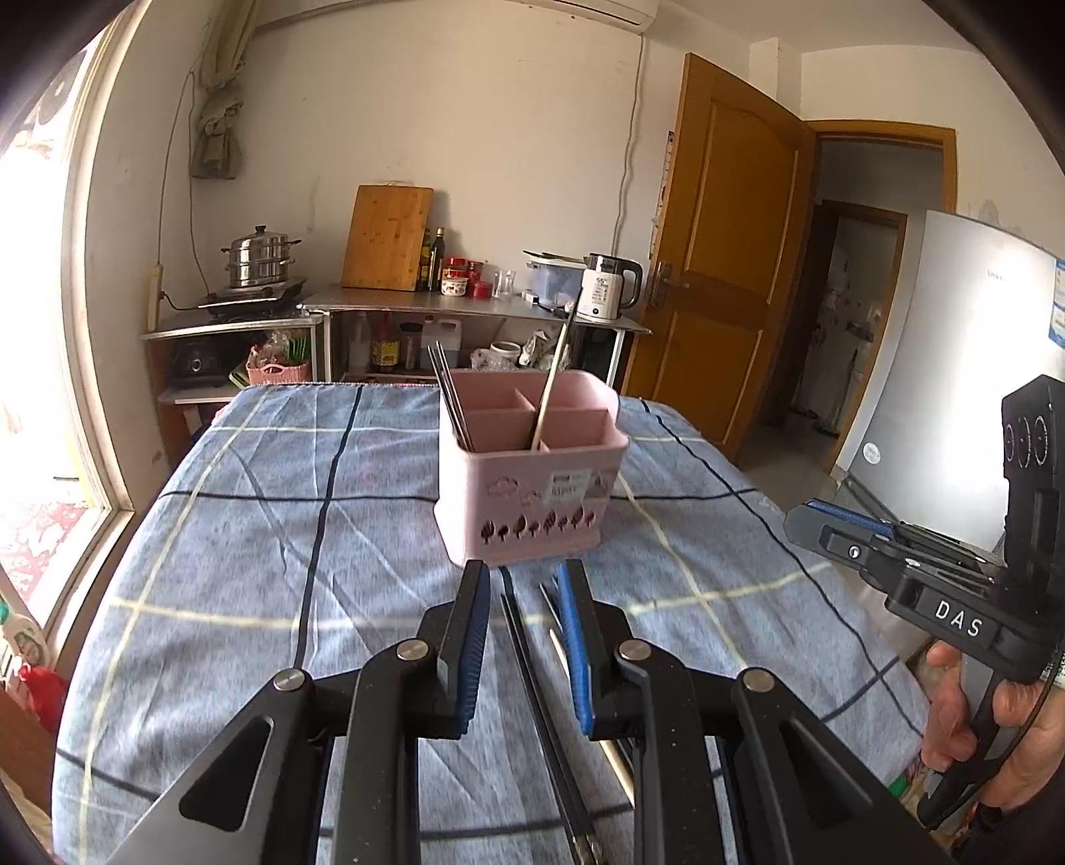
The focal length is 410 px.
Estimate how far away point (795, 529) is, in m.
0.159
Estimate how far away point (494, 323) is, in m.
1.680
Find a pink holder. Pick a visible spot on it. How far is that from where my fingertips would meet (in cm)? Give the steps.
Where the fingertips would meet: at (527, 572), depth ≈ 13.1 cm
Pink holder: at (533, 466), depth ≈ 30.7 cm
Forward = object depth - fingertip depth = 30.7 - 13.1 = 17.6 cm
Right of the fingertips ≈ 0.4 cm
Down from the fingertips ≈ -3.4 cm
Total distance = √(forward² + right² + down²) = √(17.6² + 0.4² + (-3.4)²) = 17.9 cm
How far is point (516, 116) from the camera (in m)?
1.224
